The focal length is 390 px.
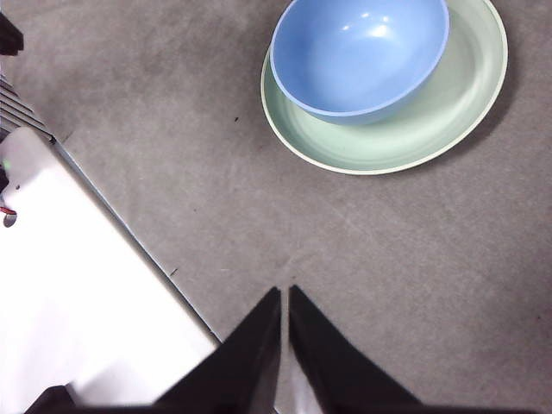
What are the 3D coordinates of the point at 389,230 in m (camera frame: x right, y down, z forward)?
(0.084, 0.020, 0.306)

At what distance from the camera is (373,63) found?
347 mm

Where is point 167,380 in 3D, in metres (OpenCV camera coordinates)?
(-0.096, 0.146, 0.326)

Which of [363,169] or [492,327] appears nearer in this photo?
[492,327]

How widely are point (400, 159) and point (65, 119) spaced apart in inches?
15.05

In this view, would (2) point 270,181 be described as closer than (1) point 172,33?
Yes

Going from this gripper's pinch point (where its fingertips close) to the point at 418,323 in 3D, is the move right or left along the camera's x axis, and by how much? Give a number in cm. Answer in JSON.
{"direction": "right", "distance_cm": 9.7}

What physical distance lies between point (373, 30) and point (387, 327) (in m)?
0.255

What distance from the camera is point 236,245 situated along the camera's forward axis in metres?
0.343

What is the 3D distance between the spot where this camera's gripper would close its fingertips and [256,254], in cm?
21.4

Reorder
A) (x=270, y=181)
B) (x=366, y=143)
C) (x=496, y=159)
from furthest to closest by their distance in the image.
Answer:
1. (x=270, y=181)
2. (x=366, y=143)
3. (x=496, y=159)

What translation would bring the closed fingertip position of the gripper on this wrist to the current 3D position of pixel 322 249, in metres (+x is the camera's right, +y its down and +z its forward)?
(0.031, 0.007, 0.196)

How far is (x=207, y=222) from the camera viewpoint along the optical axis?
0.359 metres

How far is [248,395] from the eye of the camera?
0.231 feet

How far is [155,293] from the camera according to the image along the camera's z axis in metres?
0.352

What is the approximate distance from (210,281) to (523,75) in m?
0.307

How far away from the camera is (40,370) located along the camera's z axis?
367mm

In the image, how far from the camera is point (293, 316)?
0.332 feet

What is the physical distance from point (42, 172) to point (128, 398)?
10.50 inches

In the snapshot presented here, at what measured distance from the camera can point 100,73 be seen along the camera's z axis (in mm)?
459

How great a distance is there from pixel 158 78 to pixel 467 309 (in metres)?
0.374

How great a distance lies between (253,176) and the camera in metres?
0.359

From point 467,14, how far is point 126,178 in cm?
35.0

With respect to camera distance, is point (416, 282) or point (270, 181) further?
point (270, 181)

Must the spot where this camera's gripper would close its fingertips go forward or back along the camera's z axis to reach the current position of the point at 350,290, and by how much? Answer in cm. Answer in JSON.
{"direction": "forward", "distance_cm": 17.9}

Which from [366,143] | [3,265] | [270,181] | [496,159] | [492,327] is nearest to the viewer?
[492,327]

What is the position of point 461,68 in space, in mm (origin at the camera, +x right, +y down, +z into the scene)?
(146, -113, 321)
